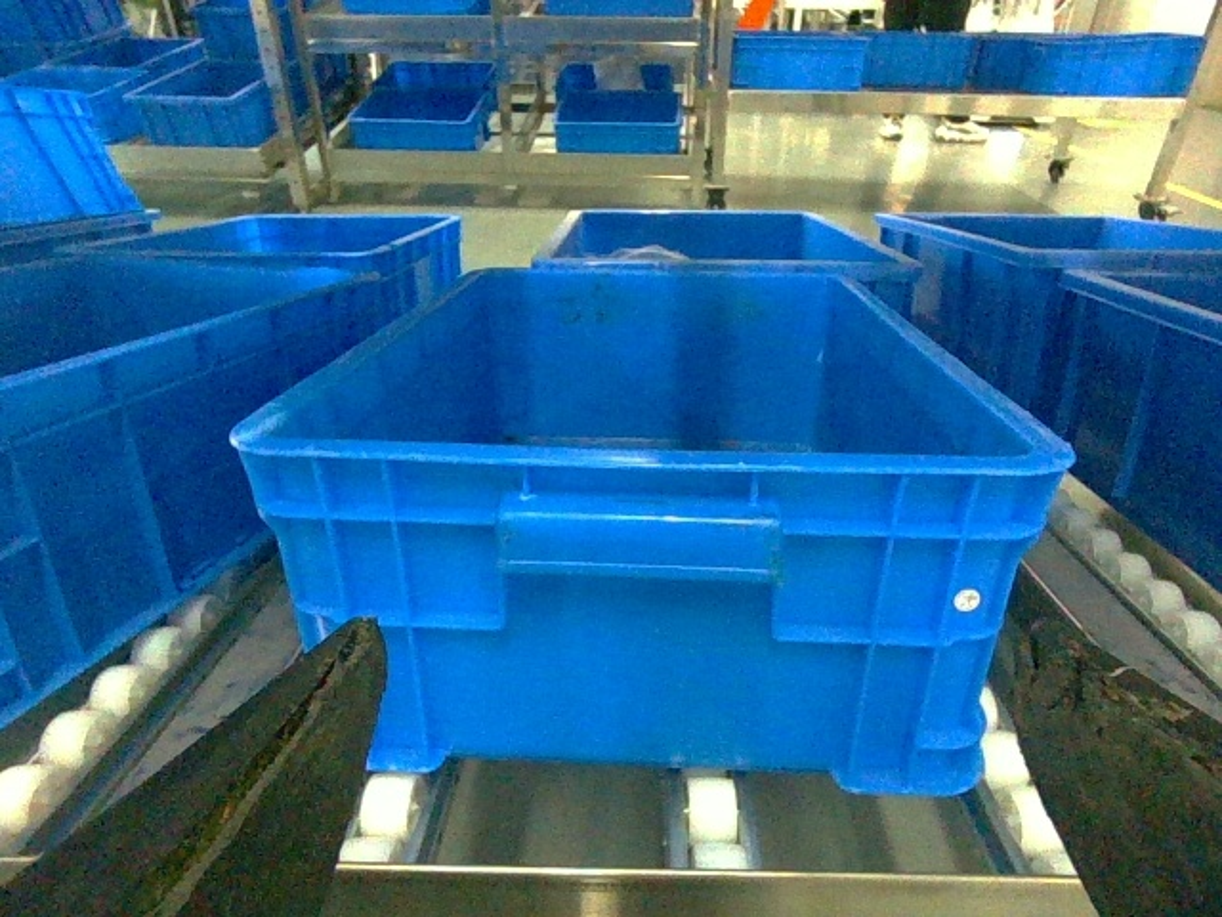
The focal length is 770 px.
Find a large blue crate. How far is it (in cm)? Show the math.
Position in the image: (652, 516)
Opposite edges: (261, 505), (1031, 541)
Apparent size = √((1031 - 261)² + (541 - 505)²) = 771 px
Physical size ≈ 29.2 cm
Depth = focal length · physical size / apparent size = 770 · 29.2 / 771 = 29.2 cm
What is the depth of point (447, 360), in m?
0.54
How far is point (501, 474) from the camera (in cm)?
27.8
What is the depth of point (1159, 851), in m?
0.08
